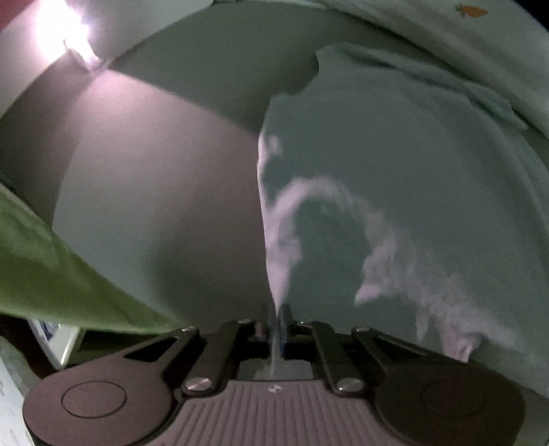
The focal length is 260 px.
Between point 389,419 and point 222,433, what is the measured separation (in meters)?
0.036

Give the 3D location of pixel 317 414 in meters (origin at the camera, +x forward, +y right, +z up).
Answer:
(0.048, 0.010, -0.037)

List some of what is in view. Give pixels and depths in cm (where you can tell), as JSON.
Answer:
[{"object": "pale grey-green garment", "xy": [429, 178], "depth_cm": 18.7}, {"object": "green cloth", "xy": [52, 274]}]

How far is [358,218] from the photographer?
7.15 inches

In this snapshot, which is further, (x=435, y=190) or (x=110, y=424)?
(x=435, y=190)

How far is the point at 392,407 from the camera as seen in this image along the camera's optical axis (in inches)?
1.84

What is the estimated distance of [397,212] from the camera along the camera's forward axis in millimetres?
181

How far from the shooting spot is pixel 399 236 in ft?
0.570

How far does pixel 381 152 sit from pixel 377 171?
0.022 m

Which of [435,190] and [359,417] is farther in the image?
[435,190]

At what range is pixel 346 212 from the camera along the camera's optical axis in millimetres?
184

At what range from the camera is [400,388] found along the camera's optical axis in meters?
0.053

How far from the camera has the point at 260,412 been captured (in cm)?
5.0

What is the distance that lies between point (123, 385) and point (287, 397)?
0.043m

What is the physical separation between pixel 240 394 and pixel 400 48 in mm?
530

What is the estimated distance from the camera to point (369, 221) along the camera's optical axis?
0.591 feet

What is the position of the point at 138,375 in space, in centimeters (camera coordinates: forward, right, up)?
(5.8, -3.7, -3.5)
